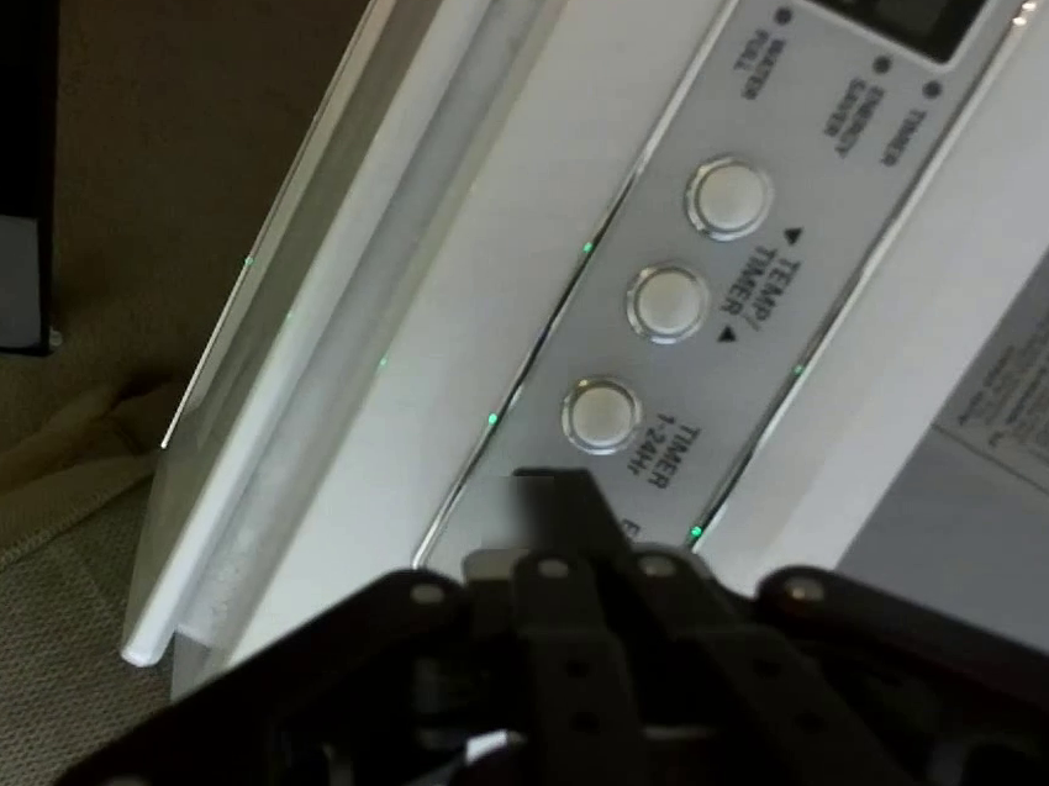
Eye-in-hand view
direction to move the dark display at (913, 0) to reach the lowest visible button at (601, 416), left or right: left
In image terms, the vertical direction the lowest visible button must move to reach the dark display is up.
